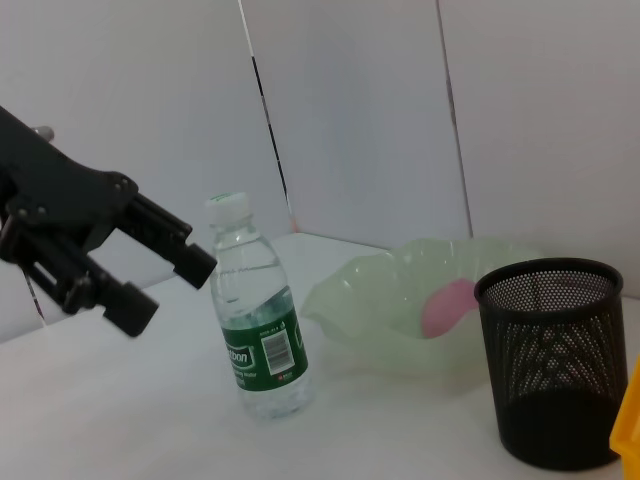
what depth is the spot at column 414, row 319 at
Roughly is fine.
Approximately 0.57 m.
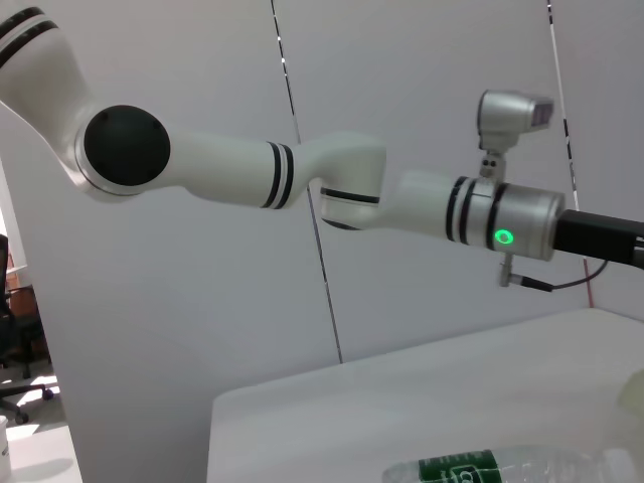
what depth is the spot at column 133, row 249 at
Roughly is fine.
Approximately 0.86 m.
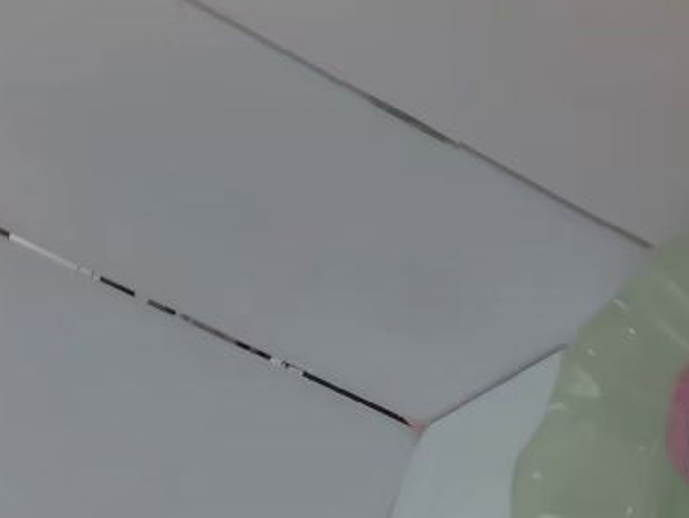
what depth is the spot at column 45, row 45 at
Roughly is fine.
Approximately 0.66 m.
